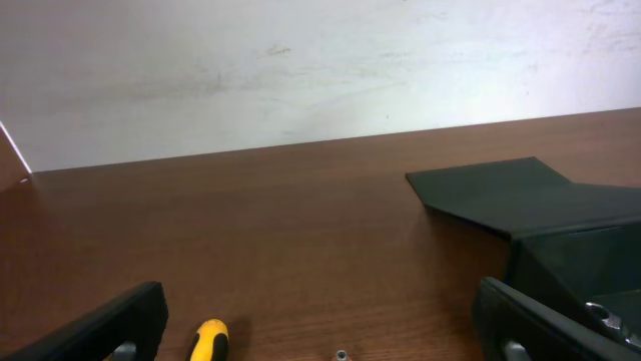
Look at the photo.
EE-frame delta to the yellow-handled screwdriver located at column 210, row 345 (cm; use signs: + is right and down and forward) ... [-8, 14, 9]
